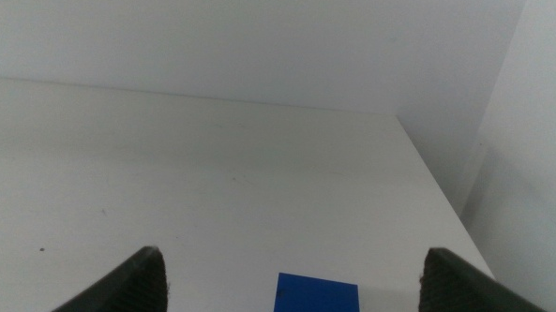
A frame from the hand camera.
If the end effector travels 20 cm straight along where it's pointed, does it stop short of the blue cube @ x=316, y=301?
No
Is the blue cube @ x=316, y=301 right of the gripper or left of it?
Right
